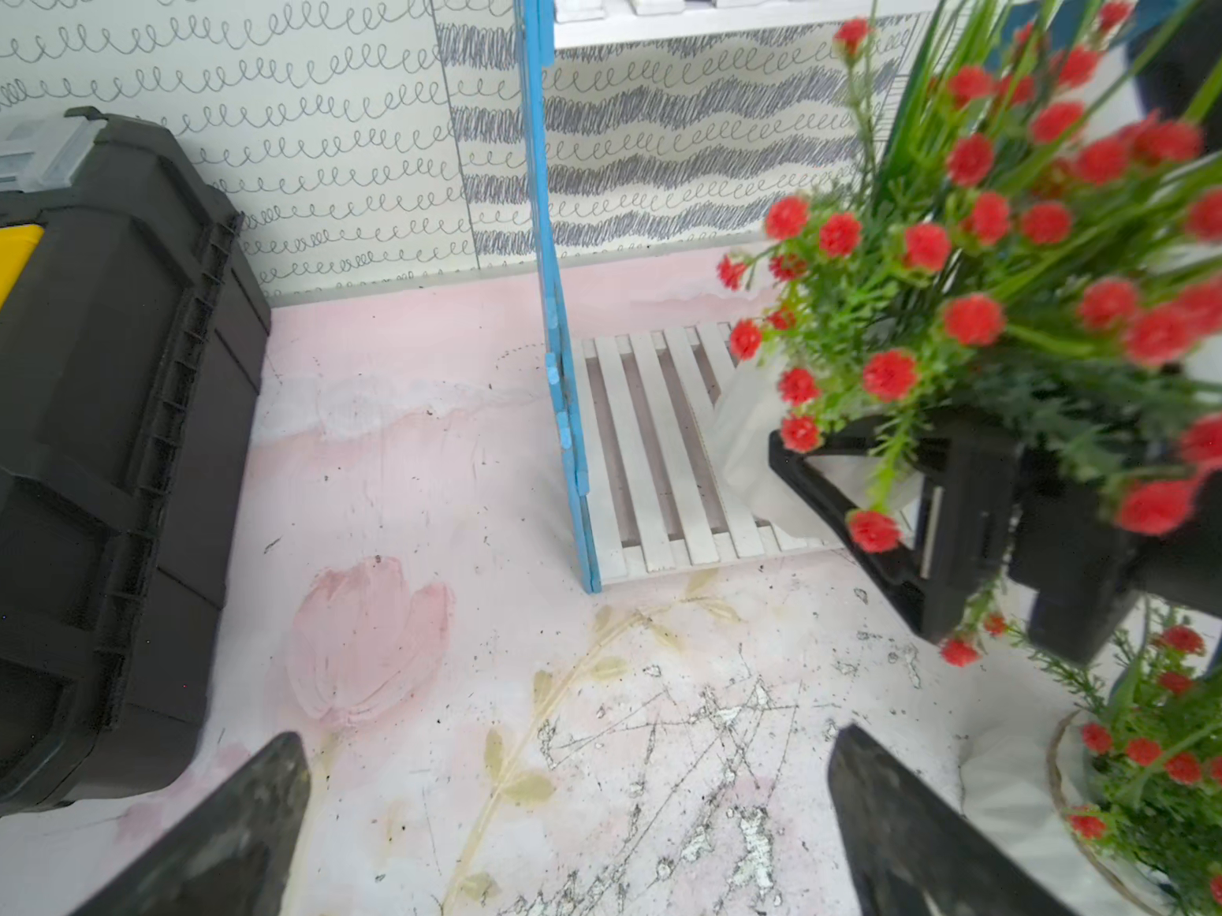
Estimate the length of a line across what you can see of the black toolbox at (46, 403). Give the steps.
True span: about 38.5 cm
Edge pixels: (46, 124), (46, 807)
Span in pixels = 807 - 124 = 683 px
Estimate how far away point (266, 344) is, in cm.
50.1
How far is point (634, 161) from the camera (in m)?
0.511
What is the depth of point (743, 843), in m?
0.287
